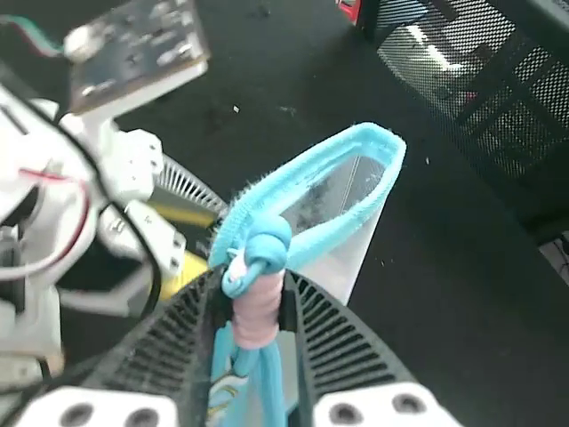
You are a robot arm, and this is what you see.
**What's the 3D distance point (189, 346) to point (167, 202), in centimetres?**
14.2 cm

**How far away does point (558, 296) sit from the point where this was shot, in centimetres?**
43.9 cm

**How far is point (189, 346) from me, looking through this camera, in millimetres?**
89 mm

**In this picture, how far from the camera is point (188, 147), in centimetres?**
40.6 cm

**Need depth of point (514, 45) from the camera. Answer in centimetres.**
44.7 cm

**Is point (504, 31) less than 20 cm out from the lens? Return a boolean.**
False

